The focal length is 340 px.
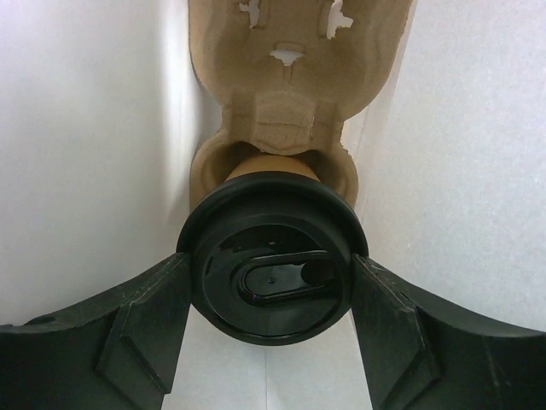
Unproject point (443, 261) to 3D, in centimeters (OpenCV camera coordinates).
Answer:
(10.5, 3.5, 20.3)

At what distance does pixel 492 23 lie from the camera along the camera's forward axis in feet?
0.562

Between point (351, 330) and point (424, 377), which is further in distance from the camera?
point (351, 330)

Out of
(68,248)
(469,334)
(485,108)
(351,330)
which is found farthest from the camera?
(351,330)

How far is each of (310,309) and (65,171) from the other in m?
0.152

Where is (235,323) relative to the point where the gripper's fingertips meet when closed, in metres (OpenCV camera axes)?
(-0.013, 0.035, 0.001)

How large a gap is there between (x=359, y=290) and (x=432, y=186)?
4.18 inches

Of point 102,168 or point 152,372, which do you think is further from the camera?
point 102,168

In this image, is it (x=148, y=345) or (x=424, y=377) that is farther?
(x=148, y=345)

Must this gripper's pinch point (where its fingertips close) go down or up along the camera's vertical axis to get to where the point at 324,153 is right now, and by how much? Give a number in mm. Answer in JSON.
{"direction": "up", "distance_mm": 47}

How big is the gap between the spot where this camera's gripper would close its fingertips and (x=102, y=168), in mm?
116

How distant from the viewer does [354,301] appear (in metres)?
0.140

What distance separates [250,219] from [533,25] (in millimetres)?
166

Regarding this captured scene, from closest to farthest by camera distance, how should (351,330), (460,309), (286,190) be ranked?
(460,309), (286,190), (351,330)

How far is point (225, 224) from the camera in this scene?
0.432ft

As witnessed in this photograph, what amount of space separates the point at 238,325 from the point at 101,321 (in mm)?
87

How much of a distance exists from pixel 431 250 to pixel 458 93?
94 mm

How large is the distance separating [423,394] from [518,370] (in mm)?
34

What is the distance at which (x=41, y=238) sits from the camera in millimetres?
190

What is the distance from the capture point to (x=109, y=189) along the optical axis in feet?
0.677

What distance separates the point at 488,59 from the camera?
0.176 metres

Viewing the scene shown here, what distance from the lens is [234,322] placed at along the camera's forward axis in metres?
0.151

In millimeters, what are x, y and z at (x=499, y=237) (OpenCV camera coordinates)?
(125, 18, 183)

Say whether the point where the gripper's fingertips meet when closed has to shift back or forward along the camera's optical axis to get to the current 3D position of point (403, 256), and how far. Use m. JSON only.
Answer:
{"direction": "forward", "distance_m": 0.069}

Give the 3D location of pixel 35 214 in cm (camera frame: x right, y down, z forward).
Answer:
(-13.0, 0.6, 18.3)

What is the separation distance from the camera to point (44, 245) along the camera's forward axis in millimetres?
193

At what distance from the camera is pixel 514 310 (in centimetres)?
18.0
